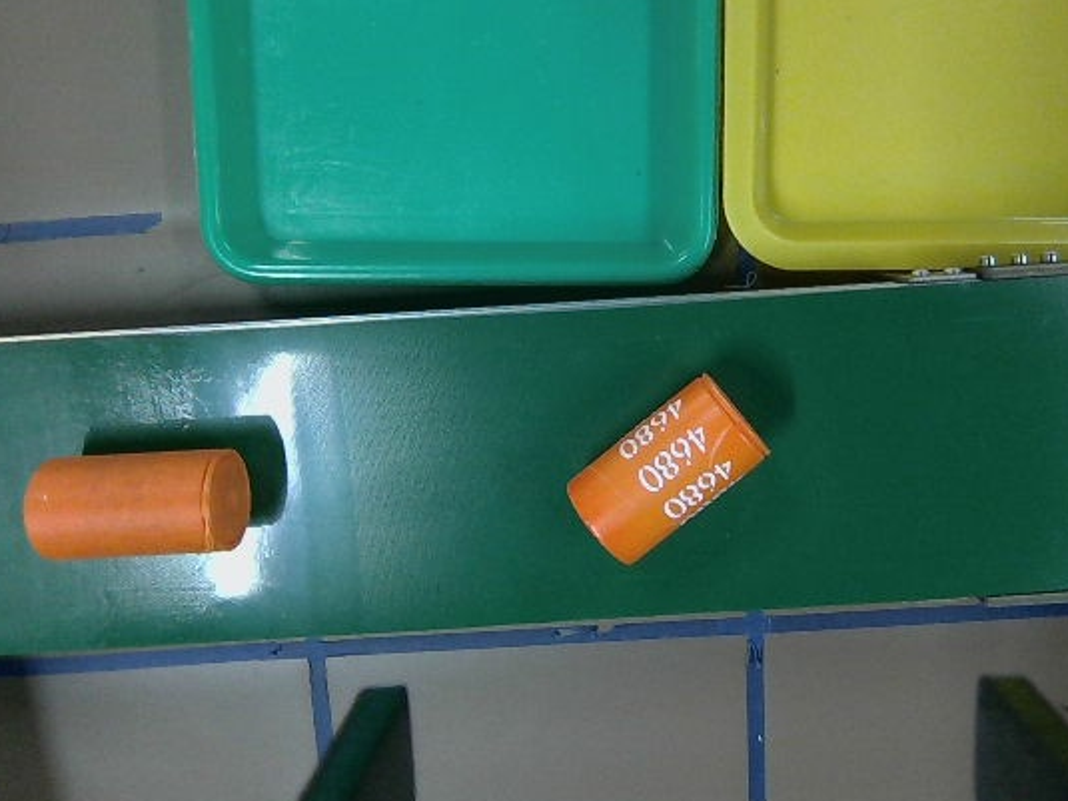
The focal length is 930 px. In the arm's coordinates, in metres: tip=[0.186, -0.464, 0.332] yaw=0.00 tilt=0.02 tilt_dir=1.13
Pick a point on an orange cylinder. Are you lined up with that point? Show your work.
Orange cylinder: pixel (697, 446)
Going straight down, the gripper lands at: (644, 447)
Error right in the image ≈ 0.023 m
Error up in the image ≈ 0.000 m
Image right, in the arm's axes = (cos(yaw), sin(yaw)) = (cos(0.00), sin(0.00)) = (1.000, 0.000)
Image up, in the arm's axes = (-sin(yaw), cos(yaw)) = (0.000, 1.000)
Move = error right × image right + error up × image up = 0.023 × (1.000, 0.000) + 0.000 × (0.000, 1.000) = (0.023, 0.000) m
New position = tip + move = (0.186, -0.464) + (0.023, 0.000) = (0.209, -0.464) m
Distance to move = √(0.023² + 0.000²) = 0.023 m
Lined up (within 0.02 m)? 0.023 ≥ 0.02, so no
